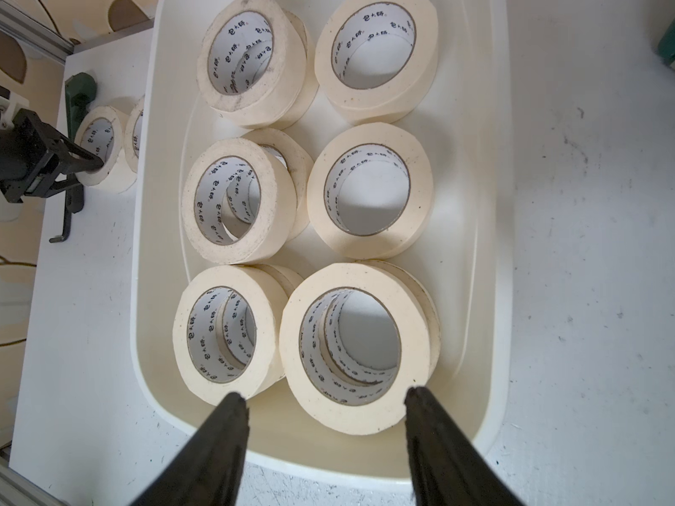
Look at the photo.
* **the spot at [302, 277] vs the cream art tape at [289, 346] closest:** cream art tape at [289, 346]
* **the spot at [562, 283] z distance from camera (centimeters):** 24.4
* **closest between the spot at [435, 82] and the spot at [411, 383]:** spot at [411, 383]
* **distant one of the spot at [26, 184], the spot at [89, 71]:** spot at [89, 71]
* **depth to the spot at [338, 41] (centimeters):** 28.8
